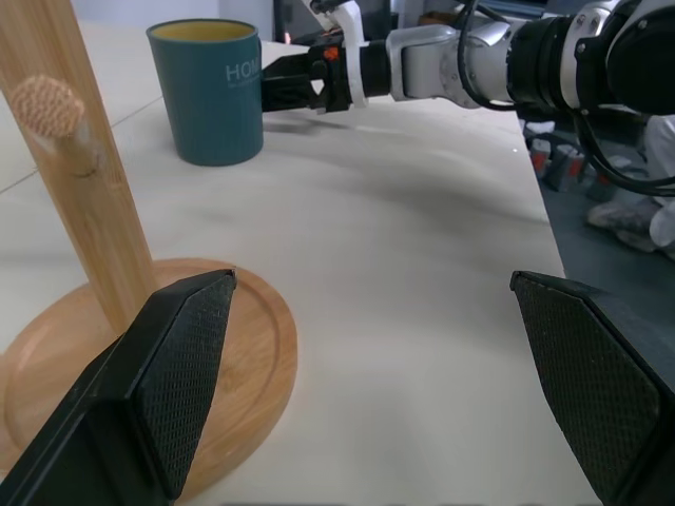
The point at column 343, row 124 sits 0.422 m from the camera.
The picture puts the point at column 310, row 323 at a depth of 0.215 m.
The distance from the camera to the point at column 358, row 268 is 0.251 m.
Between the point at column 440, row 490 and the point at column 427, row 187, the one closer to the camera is the point at column 440, row 490.
